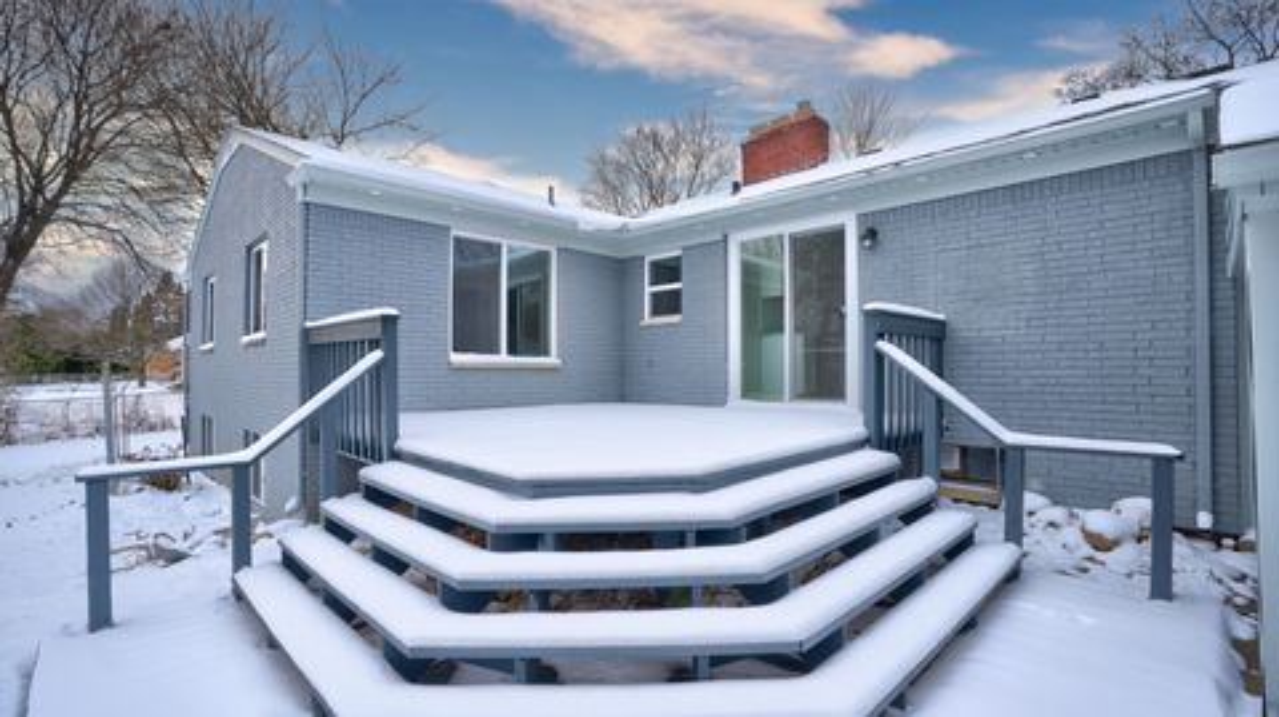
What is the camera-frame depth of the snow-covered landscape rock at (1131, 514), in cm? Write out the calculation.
Opposite edges: (1110, 508), (1153, 508)
Real size across the line of sight ≈ 31.2 cm
Size in the image = 1153 - 1110 = 43 px
Focal length ≈ 660 px
Depth = focal length · real size / size in the image = 660 · 31.2 / 43 = 478.9 cm
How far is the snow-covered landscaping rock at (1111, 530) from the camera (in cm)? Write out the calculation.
Opposite edges: (1079, 530), (1137, 530)
Real size across the line of sight ≈ 40.0 cm
Size in the image = 1137 - 1079 = 58 px
Depth = focal length · real size / size in the image = 660 · 40.0 / 58 = 455.2 cm
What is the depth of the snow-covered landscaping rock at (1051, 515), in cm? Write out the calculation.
Opposite edges: (1032, 517), (1071, 519)
Real size across the line of sight ≈ 30.1 cm
Size in the image = √((1071 - 1032)² + (519 - 517)²) = 39 px
Depth = focal length · real size / size in the image = 660 · 30.1 / 39 = 509.4 cm
